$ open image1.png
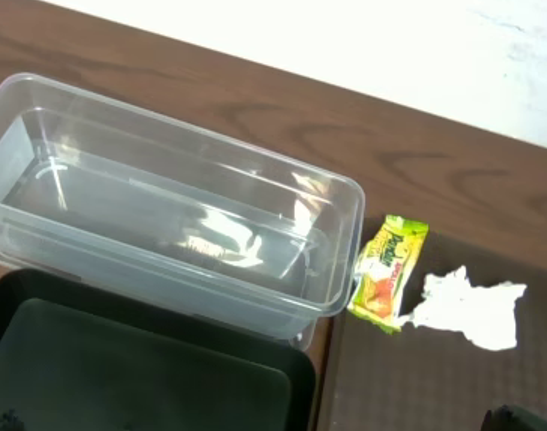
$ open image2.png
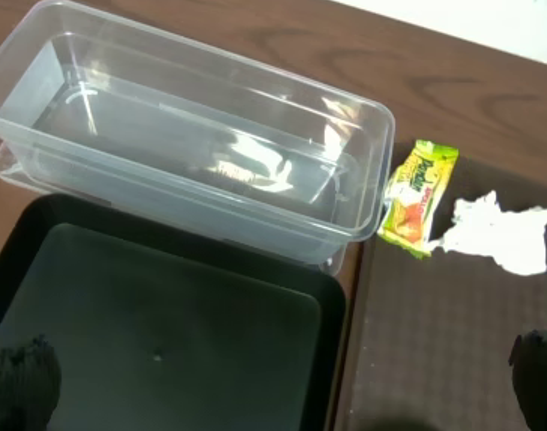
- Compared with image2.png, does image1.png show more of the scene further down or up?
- up
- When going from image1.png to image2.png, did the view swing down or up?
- down
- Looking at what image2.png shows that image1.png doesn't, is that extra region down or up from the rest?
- down
